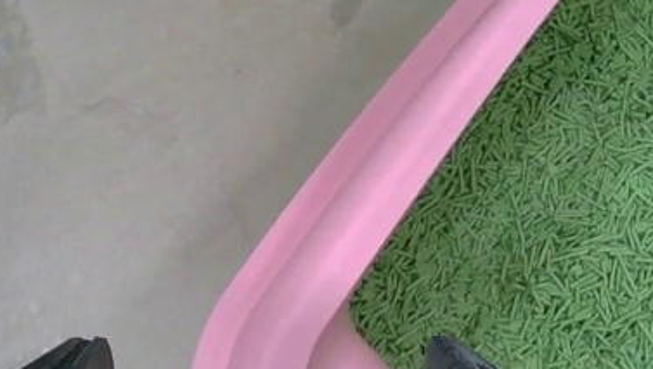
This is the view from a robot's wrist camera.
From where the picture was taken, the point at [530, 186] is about 32.6 centimeters away.
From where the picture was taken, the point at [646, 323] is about 31.2 centimeters away.
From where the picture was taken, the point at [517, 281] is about 32.3 centimeters away.
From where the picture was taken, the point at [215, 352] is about 24.2 centimeters away.
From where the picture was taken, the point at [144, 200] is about 34.7 centimeters away.
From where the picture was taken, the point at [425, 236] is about 32.6 centimeters away.
